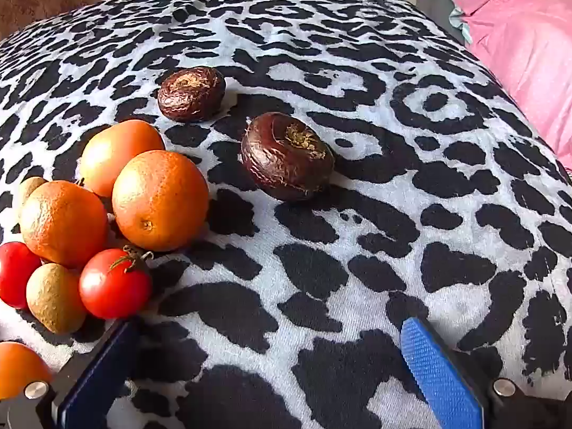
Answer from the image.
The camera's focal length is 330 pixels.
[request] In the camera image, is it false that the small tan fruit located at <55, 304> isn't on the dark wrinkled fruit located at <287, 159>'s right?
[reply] no
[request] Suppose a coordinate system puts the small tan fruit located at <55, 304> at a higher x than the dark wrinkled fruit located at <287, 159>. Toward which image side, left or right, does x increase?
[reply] left
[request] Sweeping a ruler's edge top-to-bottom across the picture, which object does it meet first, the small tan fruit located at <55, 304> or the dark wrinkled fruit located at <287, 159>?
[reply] the dark wrinkled fruit
